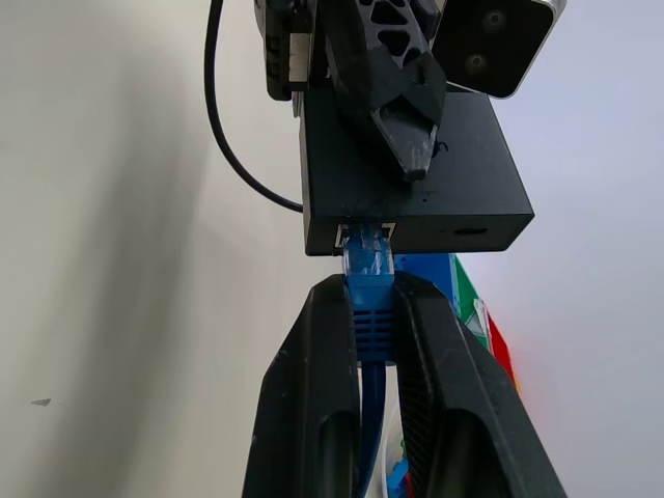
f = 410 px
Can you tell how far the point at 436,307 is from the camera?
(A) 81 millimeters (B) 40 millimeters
A
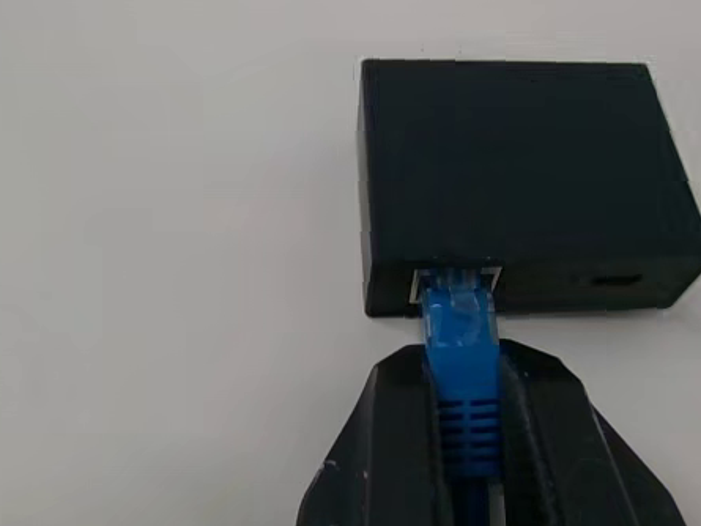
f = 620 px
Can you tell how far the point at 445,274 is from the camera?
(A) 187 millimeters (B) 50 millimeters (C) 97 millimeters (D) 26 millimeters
C
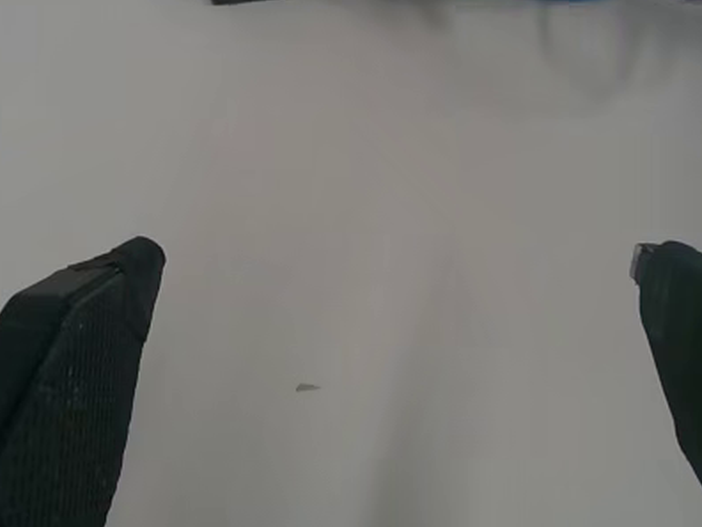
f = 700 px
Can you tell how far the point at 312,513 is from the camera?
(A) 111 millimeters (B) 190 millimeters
B
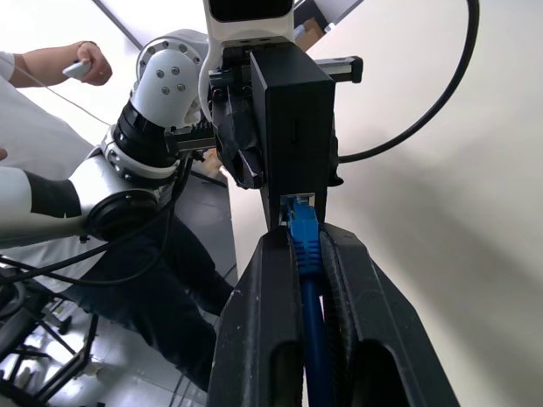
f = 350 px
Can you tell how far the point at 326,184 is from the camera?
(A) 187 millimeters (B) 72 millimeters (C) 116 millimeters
C
